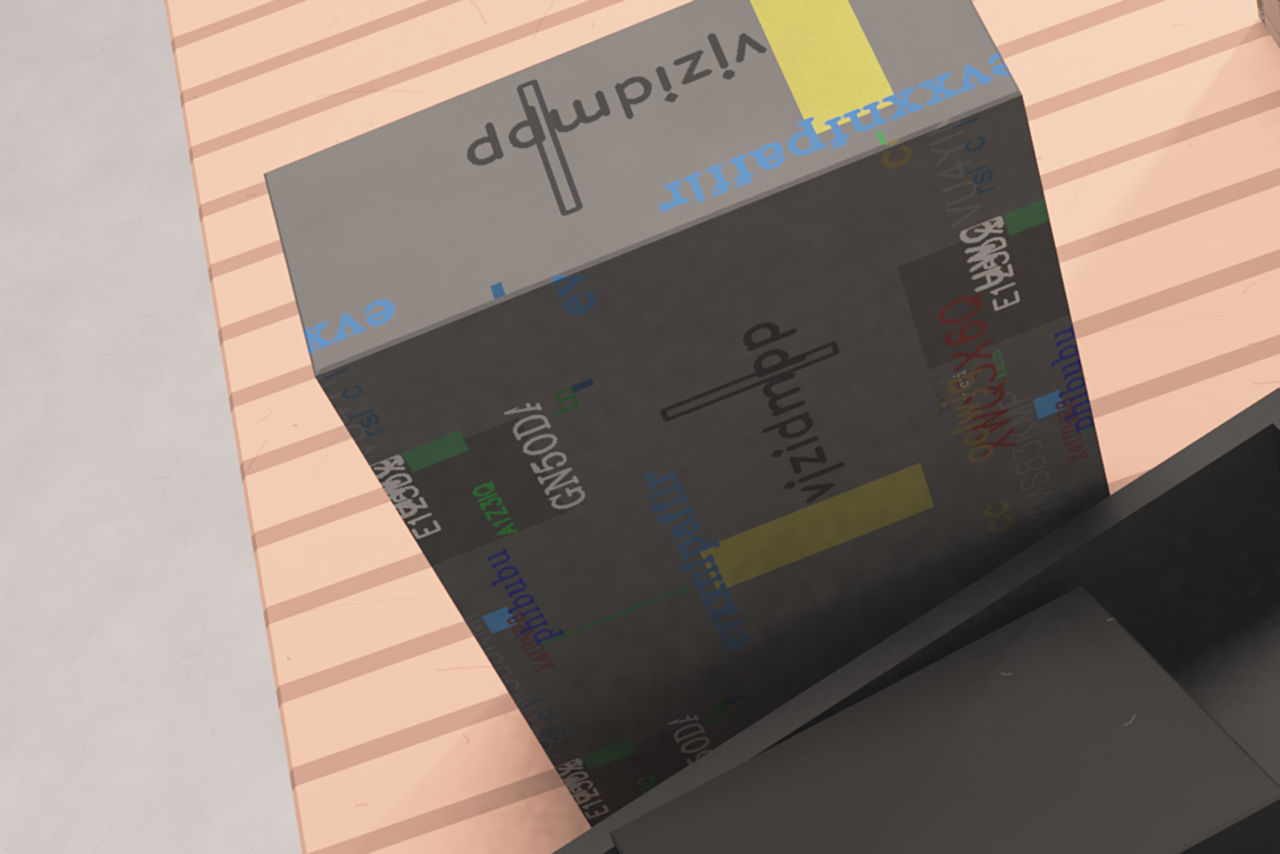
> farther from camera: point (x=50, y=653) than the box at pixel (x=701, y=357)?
Yes.
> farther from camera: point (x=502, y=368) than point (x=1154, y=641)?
No.
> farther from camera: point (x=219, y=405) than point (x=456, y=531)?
Yes.
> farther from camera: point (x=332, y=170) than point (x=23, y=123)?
No.
